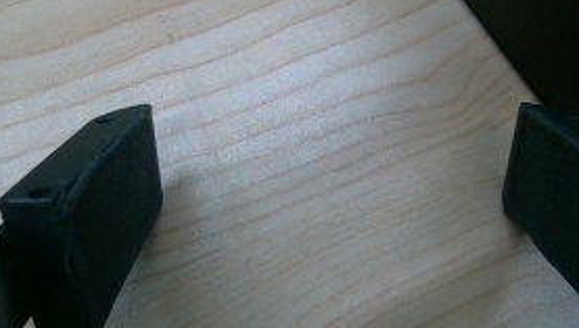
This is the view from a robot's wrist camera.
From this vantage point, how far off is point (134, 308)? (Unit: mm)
95mm
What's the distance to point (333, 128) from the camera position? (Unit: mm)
109mm
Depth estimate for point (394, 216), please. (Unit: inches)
4.0in
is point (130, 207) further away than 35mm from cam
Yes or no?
yes
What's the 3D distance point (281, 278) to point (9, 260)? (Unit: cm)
5.0cm
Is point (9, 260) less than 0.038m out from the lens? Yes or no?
no
